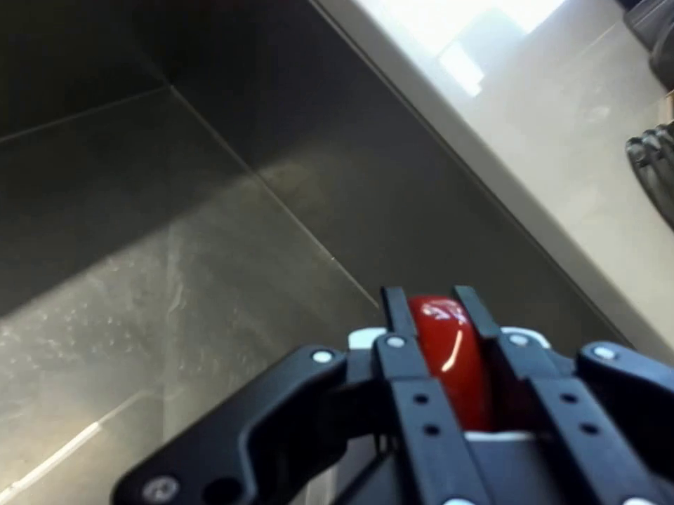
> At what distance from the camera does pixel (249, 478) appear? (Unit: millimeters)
85 millimetres
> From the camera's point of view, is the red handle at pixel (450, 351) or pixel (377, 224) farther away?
pixel (377, 224)
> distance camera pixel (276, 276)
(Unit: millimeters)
395 millimetres
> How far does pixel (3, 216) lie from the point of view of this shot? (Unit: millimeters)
298 millimetres
